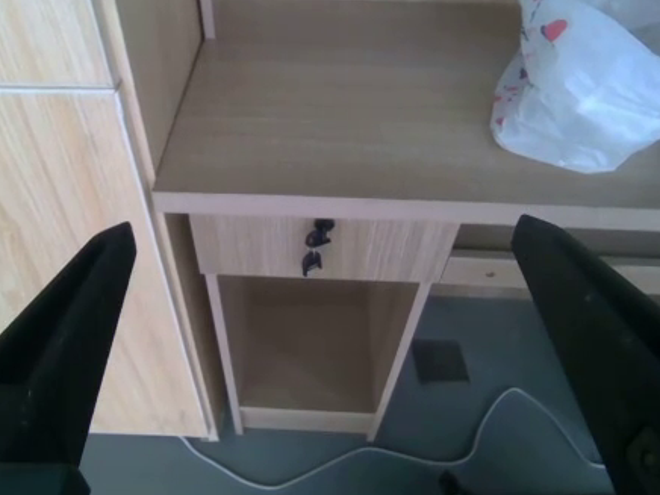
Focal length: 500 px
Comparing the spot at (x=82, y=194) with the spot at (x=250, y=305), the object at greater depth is the spot at (x=250, y=305).
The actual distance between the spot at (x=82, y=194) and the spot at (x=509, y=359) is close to 100.3 cm.
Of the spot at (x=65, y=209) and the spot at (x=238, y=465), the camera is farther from the spot at (x=238, y=465).
